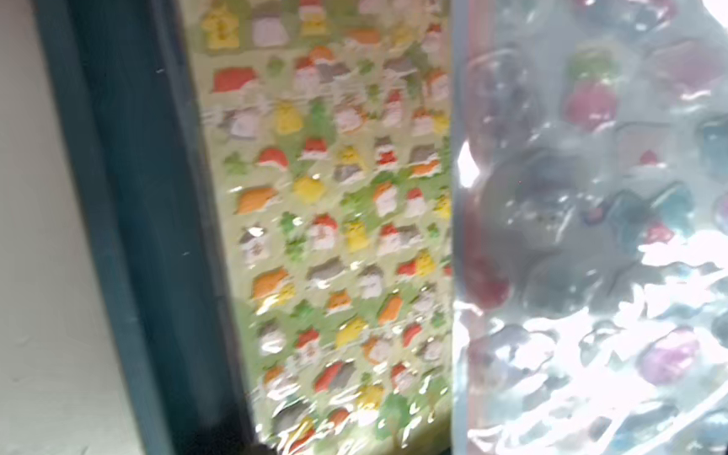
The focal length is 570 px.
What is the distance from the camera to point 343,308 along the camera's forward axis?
21.2 cm

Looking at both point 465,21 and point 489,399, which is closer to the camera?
point 465,21

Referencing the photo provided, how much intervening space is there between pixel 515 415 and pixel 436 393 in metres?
0.122

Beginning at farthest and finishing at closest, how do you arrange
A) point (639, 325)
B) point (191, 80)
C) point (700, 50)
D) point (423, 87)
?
1. point (423, 87)
2. point (191, 80)
3. point (639, 325)
4. point (700, 50)

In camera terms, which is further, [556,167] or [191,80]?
[191,80]

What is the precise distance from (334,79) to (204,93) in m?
0.040

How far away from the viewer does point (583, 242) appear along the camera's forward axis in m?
0.104

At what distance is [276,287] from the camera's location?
0.198 metres

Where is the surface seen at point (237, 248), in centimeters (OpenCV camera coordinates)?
(-3.6, 0.5, 19.1)

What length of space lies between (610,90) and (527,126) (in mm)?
16

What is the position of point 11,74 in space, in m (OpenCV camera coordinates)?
(-0.096, -0.042, 0.184)

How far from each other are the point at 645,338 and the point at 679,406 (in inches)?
0.81

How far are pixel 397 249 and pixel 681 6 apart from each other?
14.6cm

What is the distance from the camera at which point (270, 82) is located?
185mm

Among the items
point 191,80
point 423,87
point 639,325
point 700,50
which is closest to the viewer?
point 700,50

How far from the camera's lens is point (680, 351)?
0.368ft

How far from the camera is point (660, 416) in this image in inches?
4.68

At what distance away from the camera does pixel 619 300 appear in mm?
108

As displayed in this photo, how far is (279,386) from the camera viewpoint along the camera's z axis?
205 millimetres

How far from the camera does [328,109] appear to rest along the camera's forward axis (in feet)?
0.640

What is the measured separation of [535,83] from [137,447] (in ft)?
0.615

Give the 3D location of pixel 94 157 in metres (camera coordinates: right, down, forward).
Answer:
(-0.056, -0.015, 0.139)

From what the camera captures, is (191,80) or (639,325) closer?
(639,325)
